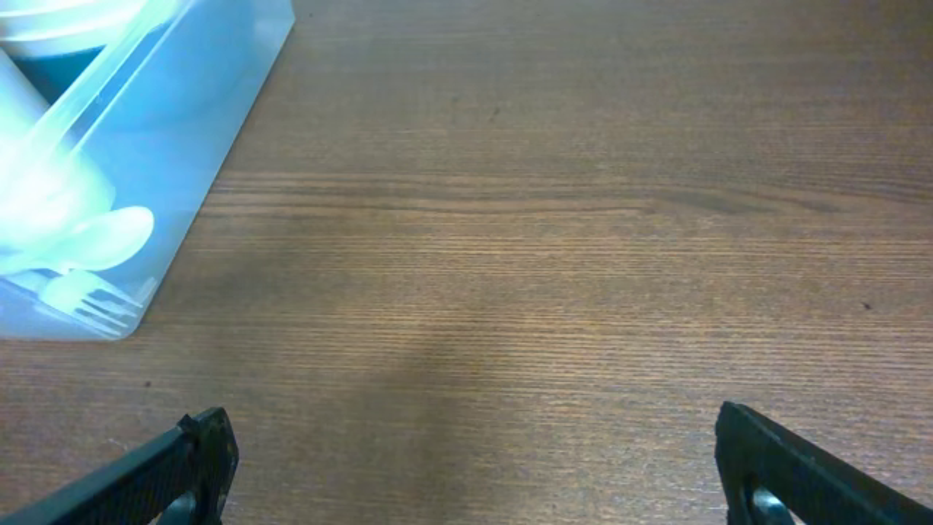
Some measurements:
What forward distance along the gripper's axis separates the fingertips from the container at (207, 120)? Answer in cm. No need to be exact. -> roughly 21 centimeters
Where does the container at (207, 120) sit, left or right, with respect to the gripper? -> left
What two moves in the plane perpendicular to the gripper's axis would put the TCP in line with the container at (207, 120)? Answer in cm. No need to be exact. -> left by 15 centimeters and up by 3 centimeters
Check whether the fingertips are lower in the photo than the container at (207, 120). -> yes
